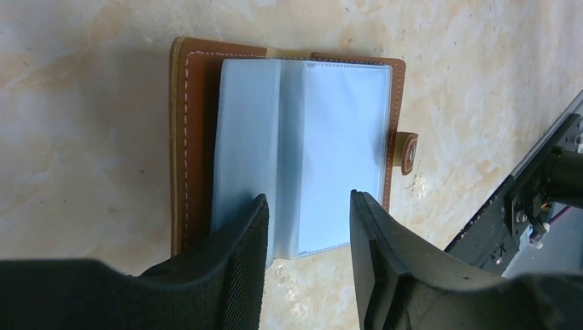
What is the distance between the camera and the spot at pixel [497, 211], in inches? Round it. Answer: Looks like 15 in.
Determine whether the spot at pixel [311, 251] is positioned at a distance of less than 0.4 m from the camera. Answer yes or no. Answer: yes
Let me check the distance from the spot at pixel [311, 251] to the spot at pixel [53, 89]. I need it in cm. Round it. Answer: About 13 cm, straight-line.
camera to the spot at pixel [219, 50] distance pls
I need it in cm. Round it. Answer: I'd say 13 cm.
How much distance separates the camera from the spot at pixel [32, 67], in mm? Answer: It's 115 mm away.
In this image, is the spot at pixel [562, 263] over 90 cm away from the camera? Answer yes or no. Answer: no
